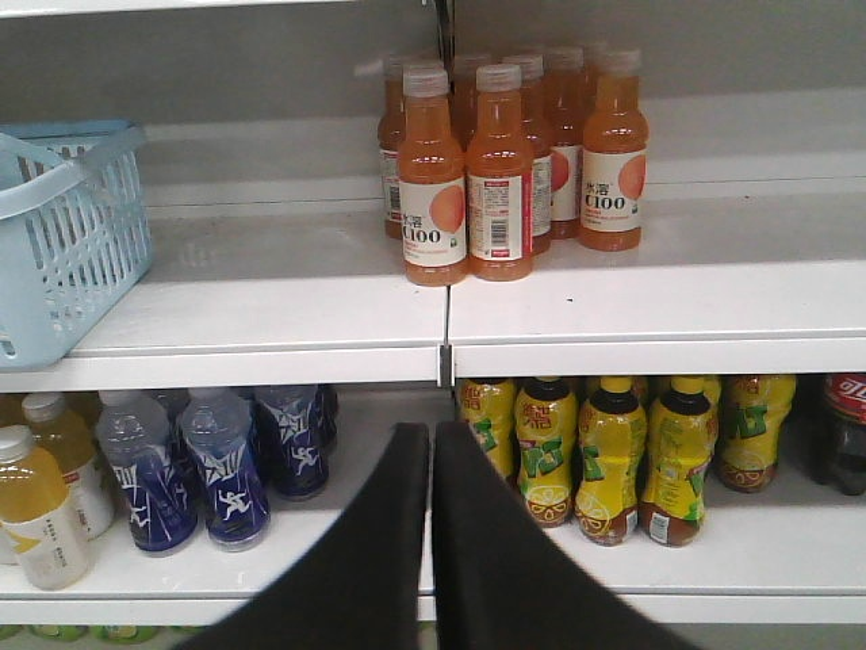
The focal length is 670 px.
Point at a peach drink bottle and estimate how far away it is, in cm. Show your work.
Position in the image: (501, 156)
Endpoints: (500, 64), (500, 279)
Span in the image = 279 - 64 = 215 px
Real span ≈ 19.7 cm
Depth = focal length · real span / span in the image = 670 · 19.7 / 215 = 61.4 cm
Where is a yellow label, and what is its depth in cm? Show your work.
Position in the image: (545, 423)
Endpoints: (521, 457), (570, 458)
Span in the image = √((570 - 521)² + (458 - 457)²) = 49 px
Real span ≈ 5.2 cm
Depth = focal length · real span / span in the image = 670 · 5.2 / 49 = 71.1 cm
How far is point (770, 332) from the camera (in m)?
0.54
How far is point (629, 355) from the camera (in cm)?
54.9
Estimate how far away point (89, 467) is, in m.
0.75
